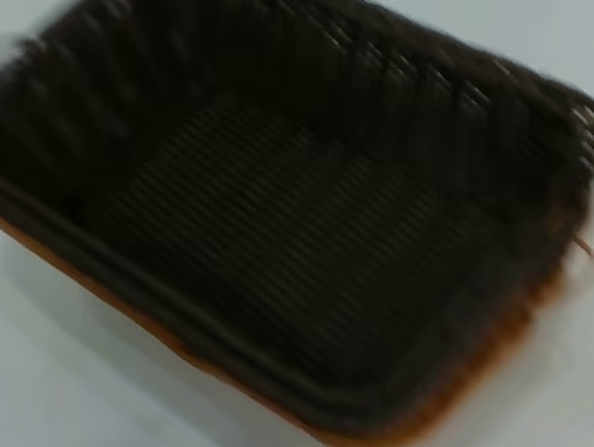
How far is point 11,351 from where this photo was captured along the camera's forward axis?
60.8cm

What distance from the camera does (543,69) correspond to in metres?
0.681

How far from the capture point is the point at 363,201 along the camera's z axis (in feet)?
2.065

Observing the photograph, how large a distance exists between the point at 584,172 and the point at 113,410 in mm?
281

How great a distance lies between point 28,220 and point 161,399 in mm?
129

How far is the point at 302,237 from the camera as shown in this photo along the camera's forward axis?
0.621 meters

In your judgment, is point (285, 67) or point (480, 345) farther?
point (285, 67)

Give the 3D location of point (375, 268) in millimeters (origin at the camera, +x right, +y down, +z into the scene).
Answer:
(45, 26, 604)

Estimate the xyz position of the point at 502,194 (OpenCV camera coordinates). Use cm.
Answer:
(11.6, -1.6, 60.6)

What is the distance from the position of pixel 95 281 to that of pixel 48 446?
122 mm

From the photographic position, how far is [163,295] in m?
0.494

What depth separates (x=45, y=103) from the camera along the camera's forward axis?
0.618 metres

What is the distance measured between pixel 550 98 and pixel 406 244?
12.1cm

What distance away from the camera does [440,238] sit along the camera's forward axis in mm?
613

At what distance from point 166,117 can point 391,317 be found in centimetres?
20.5

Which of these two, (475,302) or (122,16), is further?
(122,16)

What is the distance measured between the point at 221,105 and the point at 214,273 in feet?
0.411

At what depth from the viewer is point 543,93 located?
1.782 feet

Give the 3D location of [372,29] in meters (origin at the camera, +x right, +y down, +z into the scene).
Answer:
(0.041, -0.107, 0.589)

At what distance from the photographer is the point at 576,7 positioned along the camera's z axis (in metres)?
0.706
